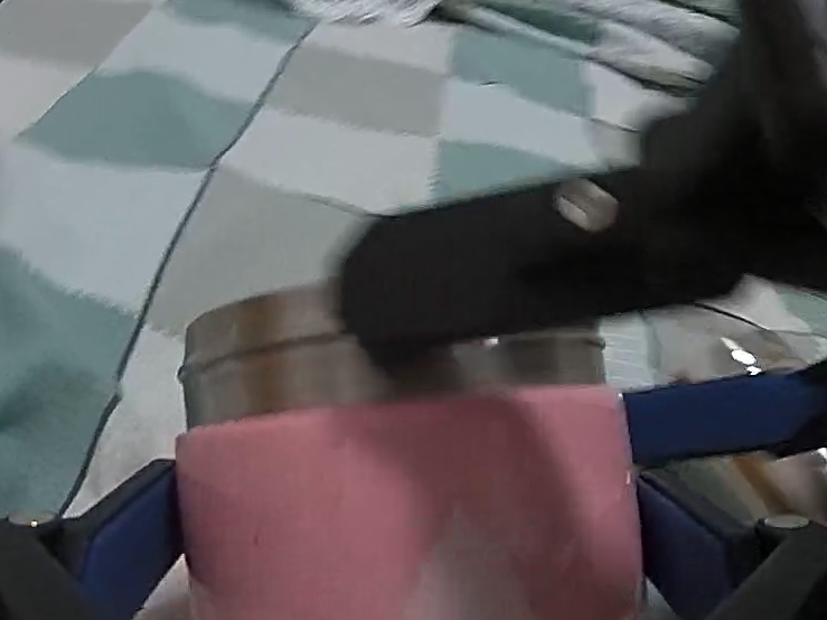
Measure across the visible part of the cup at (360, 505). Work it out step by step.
Physical span ≈ 7.2 cm
Edges: (178, 502), (636, 510)
Span in the image = sqrt((636 - 178)^2 + (510 - 502)^2) = 458 px
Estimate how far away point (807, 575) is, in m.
0.082
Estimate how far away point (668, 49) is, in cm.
64.3
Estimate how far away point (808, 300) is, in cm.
40.9
